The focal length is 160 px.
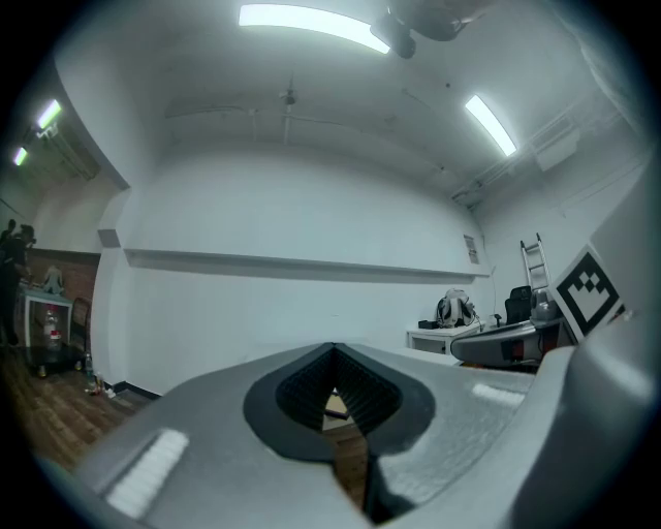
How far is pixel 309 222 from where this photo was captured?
1381 mm

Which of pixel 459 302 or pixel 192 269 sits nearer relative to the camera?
pixel 192 269

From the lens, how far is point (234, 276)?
47.04 inches

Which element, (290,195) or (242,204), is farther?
(290,195)

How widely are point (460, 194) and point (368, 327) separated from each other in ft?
9.587

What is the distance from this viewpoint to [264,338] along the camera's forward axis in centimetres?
114.2

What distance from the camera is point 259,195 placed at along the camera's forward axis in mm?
1308

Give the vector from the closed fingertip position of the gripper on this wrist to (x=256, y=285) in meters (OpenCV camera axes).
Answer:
(-0.639, 0.121, 1.121)

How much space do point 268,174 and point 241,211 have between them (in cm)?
50.6

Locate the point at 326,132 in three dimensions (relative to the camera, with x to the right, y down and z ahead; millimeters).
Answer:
(-56, -1540, 1492)

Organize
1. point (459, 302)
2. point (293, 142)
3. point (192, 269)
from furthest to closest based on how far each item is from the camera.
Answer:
point (293, 142) > point (459, 302) > point (192, 269)

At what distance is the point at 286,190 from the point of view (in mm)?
1401

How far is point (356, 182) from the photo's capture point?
1.697m

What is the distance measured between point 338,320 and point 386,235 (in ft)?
3.339

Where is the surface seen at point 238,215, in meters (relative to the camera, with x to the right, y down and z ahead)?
(-0.814, -0.432, 1.205)

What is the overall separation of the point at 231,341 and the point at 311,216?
4.201 feet

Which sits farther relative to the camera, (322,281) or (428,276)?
(428,276)

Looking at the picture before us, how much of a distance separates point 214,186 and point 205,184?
0.114 metres

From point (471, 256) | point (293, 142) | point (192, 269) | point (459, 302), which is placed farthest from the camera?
point (471, 256)

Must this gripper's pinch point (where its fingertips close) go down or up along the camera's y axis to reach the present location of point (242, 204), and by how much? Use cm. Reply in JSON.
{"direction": "up", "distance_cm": 60.3}

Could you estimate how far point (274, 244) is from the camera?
1237mm

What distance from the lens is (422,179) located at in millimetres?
2079

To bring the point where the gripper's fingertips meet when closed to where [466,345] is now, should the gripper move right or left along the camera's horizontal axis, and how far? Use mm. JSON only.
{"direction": "right", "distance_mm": 138}

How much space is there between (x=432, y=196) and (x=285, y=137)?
228.3cm

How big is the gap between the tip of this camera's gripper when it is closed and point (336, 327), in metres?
1.326

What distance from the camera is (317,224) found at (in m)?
1.400

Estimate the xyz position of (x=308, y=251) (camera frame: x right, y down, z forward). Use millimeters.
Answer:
(-198, -114, 1307)
